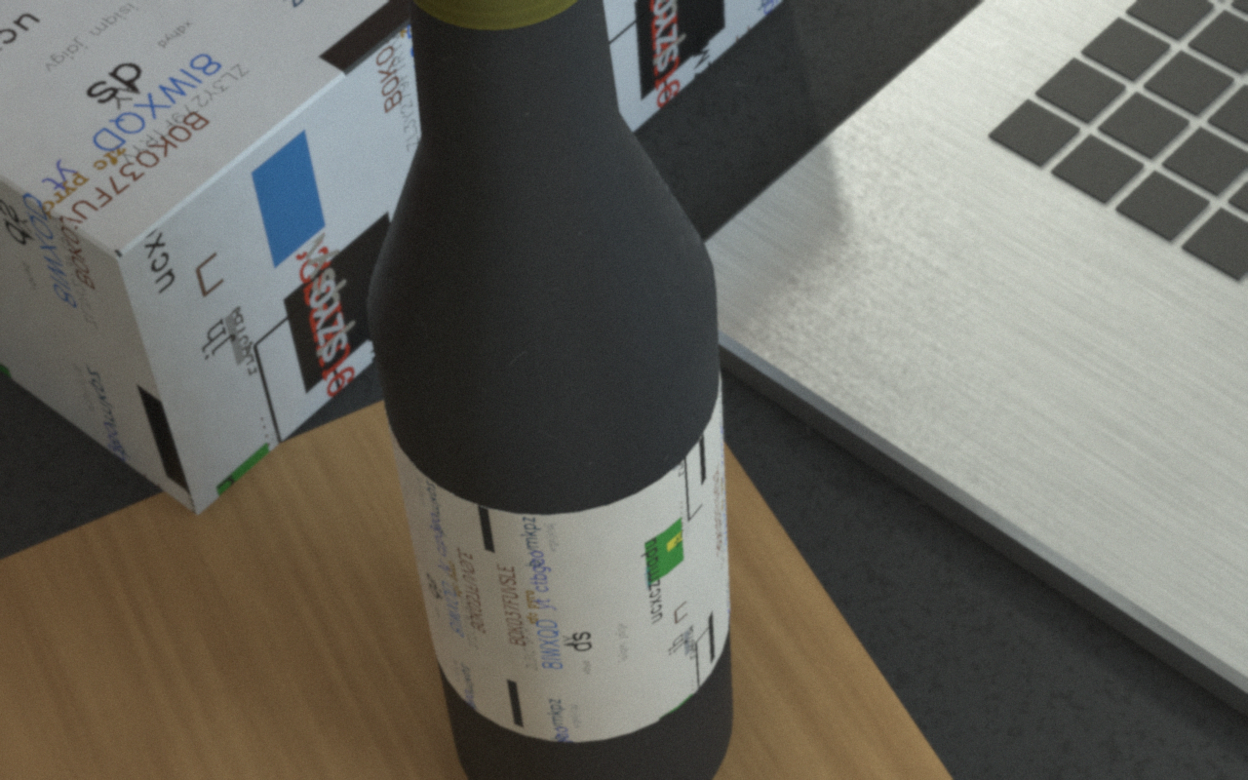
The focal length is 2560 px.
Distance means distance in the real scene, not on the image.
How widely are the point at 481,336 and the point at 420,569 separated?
3.33 inches

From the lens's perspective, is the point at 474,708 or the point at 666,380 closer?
the point at 666,380

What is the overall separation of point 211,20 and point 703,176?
14.2 centimetres

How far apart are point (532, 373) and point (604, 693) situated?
9.3cm

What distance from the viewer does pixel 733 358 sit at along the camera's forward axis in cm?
59.5

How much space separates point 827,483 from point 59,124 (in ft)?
0.613

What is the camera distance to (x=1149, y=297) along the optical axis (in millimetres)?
595

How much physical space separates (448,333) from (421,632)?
161 mm

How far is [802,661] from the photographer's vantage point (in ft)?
1.810

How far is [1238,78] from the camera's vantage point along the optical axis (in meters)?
0.637

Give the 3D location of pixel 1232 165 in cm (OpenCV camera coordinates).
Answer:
(14.7, -5.4, 61.8)

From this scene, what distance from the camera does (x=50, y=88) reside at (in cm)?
54.6

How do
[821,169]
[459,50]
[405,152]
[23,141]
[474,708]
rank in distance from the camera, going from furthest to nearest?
[821,169]
[405,152]
[23,141]
[474,708]
[459,50]

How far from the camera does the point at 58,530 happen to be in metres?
0.585

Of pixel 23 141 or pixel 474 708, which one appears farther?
pixel 23 141

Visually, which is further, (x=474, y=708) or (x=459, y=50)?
(x=474, y=708)

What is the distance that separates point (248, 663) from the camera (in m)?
0.559

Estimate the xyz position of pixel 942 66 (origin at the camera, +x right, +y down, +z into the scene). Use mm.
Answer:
(80, -81, 645)

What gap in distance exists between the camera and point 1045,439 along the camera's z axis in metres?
0.571

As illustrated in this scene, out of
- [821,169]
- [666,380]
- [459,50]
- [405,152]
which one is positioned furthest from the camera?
[821,169]

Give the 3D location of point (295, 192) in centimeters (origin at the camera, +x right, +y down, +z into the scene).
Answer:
(-7.1, -4.3, 55.1)

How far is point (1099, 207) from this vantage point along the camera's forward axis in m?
0.613
